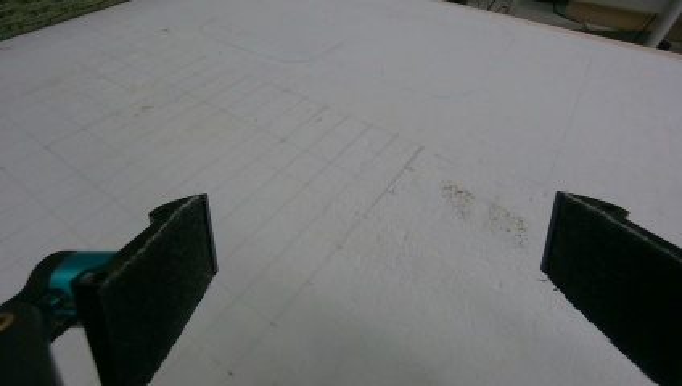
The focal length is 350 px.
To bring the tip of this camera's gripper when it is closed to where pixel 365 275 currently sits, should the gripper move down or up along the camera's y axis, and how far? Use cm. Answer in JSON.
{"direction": "down", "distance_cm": 3.2}

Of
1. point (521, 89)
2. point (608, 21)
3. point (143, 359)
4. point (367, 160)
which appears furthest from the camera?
point (608, 21)

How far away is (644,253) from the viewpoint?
0.07m

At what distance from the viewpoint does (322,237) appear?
17.6cm

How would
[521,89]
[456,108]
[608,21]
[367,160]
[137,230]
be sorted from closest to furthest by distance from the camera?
[137,230], [367,160], [456,108], [521,89], [608,21]

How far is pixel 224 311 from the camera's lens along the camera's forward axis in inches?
5.85

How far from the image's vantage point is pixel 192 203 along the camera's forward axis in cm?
8.1

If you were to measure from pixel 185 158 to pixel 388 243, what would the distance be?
13.5 cm

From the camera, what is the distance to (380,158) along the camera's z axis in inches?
8.59

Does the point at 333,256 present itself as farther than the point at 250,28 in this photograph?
No

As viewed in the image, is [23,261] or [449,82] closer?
[23,261]

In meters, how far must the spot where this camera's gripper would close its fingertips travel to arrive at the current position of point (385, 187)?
0.09

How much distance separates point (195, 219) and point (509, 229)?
15.8cm

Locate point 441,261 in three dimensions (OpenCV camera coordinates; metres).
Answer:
(0.048, 0.033, 0.168)

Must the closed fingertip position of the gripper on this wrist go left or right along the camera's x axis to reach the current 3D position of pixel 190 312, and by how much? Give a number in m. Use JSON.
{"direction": "left", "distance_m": 0.043}

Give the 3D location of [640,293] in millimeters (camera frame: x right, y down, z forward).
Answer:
(59, 20, 68)

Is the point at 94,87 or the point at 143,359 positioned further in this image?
the point at 94,87

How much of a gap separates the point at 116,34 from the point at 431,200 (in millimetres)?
348

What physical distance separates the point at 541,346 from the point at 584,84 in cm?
24.3

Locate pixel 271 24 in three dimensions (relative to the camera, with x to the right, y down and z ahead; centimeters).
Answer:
(-7.2, -17.4, 36.2)

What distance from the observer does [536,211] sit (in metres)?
0.19

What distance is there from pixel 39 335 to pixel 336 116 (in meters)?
0.22

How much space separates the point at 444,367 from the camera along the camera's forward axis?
0.14 metres

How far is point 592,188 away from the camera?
0.20 meters

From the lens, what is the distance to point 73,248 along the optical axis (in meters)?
0.17

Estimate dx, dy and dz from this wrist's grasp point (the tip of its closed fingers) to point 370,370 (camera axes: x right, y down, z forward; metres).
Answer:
(0.003, 0.062, 0.021)
